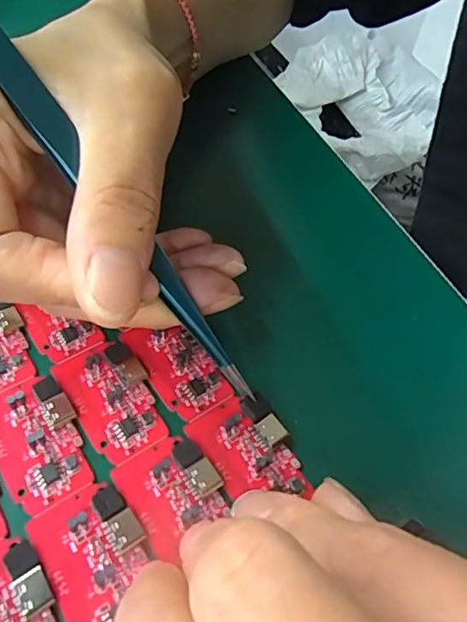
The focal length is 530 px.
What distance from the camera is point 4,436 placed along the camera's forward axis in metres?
0.138

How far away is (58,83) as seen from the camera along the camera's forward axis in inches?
5.05

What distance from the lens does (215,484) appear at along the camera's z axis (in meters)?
0.136

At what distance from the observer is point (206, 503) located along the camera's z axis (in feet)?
0.443

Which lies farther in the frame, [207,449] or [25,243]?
[207,449]

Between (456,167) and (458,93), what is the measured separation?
0.031 m

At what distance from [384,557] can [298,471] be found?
0.175 feet

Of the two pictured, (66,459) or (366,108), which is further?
(366,108)

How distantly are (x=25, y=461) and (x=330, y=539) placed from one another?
78 millimetres

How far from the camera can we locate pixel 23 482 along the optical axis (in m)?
0.132

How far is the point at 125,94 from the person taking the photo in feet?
0.403

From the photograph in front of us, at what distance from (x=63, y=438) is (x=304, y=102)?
83.7 centimetres

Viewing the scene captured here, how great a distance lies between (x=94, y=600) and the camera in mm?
119

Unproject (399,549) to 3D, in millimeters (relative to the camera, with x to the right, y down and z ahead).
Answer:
(26, 37, 91)

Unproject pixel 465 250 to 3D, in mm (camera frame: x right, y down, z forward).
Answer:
(99, -27, 233)

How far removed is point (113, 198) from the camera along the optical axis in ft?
0.382

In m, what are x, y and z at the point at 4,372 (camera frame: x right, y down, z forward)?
(-0.066, 0.017, 0.149)

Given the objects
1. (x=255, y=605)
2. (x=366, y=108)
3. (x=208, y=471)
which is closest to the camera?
(x=255, y=605)

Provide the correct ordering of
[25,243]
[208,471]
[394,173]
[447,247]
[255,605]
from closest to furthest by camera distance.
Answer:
[255,605] → [25,243] → [208,471] → [447,247] → [394,173]

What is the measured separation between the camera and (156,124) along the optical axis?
12.5cm

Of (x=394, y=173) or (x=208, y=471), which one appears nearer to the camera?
(x=208, y=471)

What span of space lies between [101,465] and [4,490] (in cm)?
2.4
